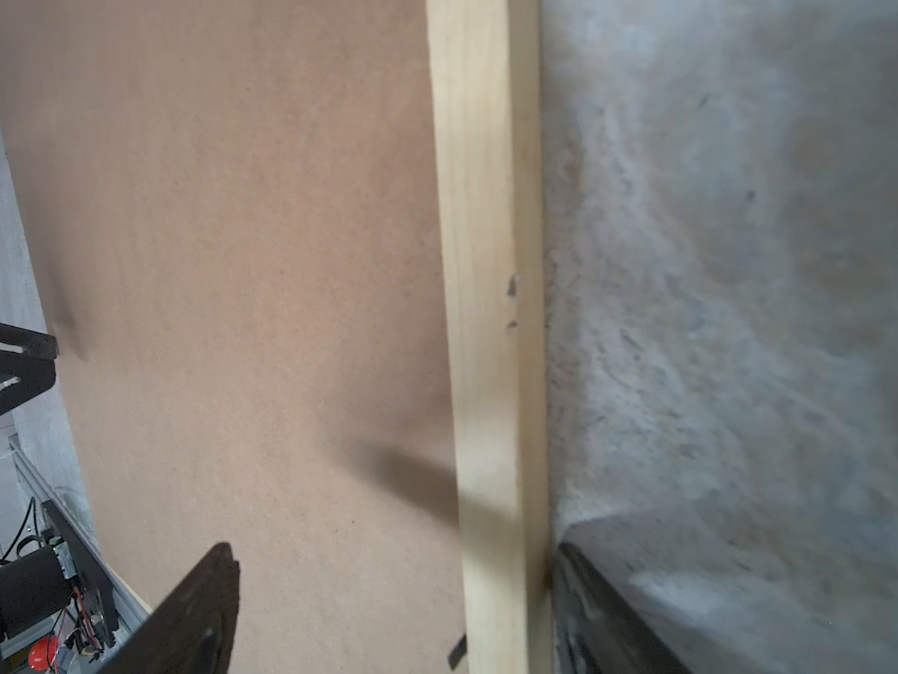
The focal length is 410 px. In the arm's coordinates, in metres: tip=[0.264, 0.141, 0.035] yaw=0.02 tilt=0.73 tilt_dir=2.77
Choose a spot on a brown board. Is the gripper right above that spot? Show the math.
Brown board: pixel (209, 72)
Spot straight below the gripper: (443, 521)
Offset right in the picture ≈ -0.082 m
Offset up in the picture ≈ 0.115 m
Picture right, in the arm's axes = (cos(yaw), sin(yaw)) = (cos(0.02), sin(0.02)) = (1.000, 0.020)
Picture up, in the arm's axes = (-sin(yaw), cos(yaw)) = (-0.020, 1.000)
Move = offset right * picture right + offset up * picture up = -0.082 * (1.000, 0.020) + 0.115 * (-0.020, 1.000) = (-0.084, 0.113) m
New position = tip + move = (0.264, 0.141) + (-0.084, 0.113) = (0.180, 0.254) m
Length of the move = sqrt((-0.084)^2 + 0.113^2) = 0.141 m
Lined up (within 0.02 m)? 0.141 >= 0.02, so no
